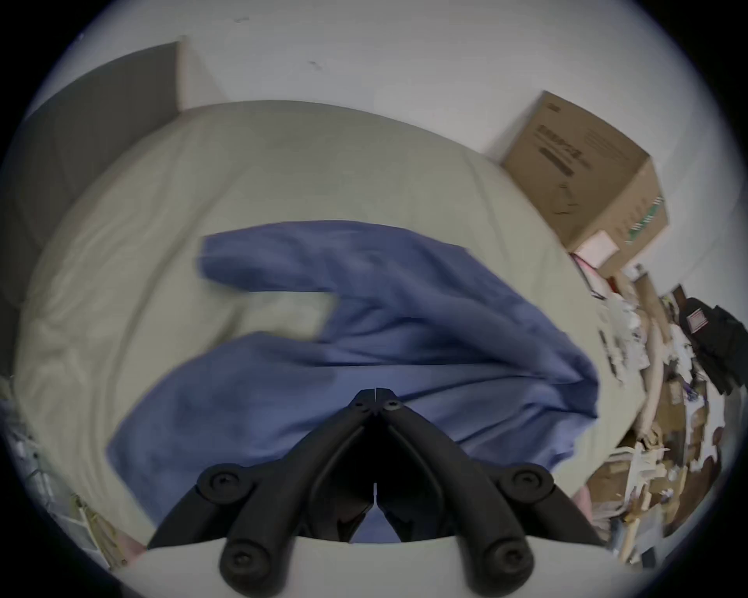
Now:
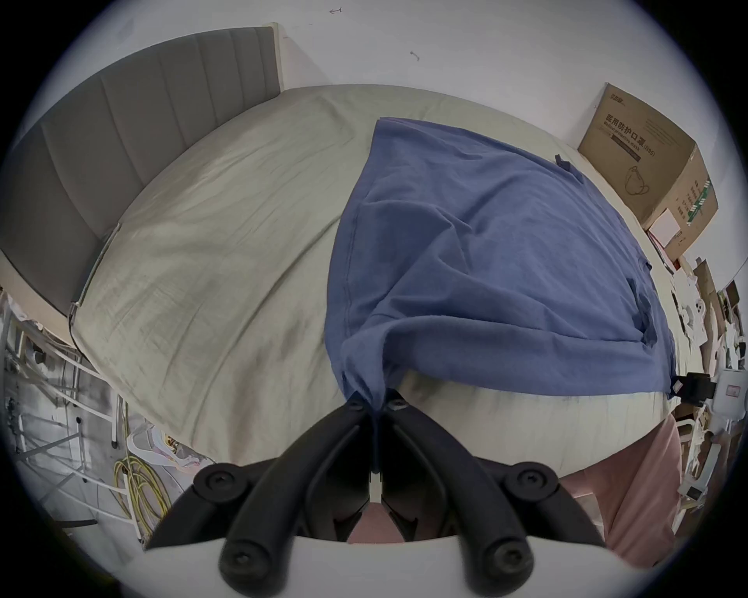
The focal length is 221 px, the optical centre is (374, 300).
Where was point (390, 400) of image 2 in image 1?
on the gripper
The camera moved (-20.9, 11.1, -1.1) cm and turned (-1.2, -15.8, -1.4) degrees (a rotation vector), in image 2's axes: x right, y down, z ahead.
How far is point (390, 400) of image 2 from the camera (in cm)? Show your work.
Match in image 1: it moves with the camera, so can't triangulate
Estimated depth ≈ 9.1 cm
